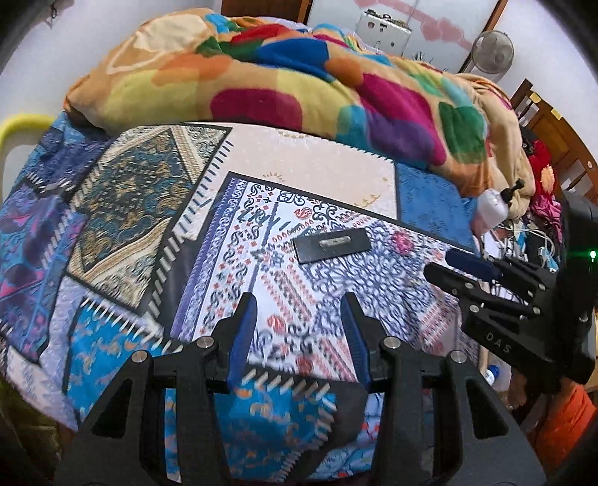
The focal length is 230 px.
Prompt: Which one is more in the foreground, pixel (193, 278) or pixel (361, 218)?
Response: Pixel (193, 278).

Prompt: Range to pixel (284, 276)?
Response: 195 mm.

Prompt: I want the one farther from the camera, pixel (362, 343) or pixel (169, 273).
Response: Pixel (169, 273).

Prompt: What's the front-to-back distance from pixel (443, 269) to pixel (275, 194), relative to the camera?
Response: 72 mm.

